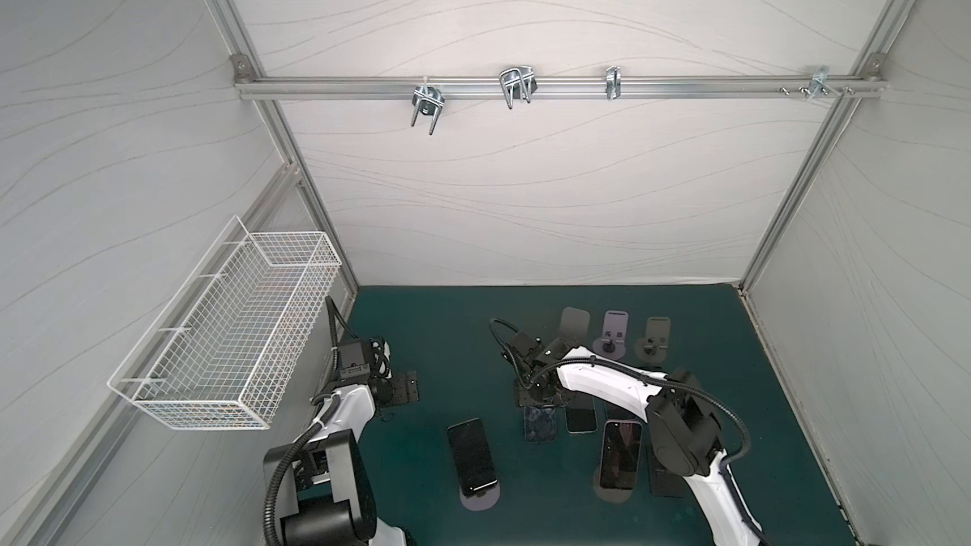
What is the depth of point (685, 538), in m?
0.806
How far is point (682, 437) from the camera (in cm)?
55.6
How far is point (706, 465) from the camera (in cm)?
58.0
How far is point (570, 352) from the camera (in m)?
0.701
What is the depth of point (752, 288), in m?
1.267
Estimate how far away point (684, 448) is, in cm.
55.5
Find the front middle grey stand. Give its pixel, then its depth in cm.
(609, 494), 85.5 cm
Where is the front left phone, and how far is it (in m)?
(476, 467), 0.788 m
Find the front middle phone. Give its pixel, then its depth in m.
(620, 470), 0.796 m
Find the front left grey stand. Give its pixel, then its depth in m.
(489, 498), 0.849 m
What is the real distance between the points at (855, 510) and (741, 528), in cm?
45.5
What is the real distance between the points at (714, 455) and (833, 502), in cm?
46.5
